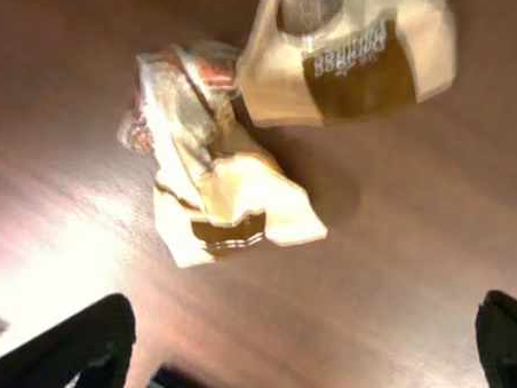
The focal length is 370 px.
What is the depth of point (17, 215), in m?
0.365
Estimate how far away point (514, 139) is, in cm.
27.4
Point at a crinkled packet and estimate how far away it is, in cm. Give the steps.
Position in the image: (229, 203)
Endpoints: (153, 54), (249, 244)
Span in pixels = √((249 − 153)² + (244 − 54)²) = 213 px
Real span ≈ 15.7 cm
Depth = focal length × real span / span in pixels = 370 × 15.7 / 213 = 27.3 cm
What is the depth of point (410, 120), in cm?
28.3
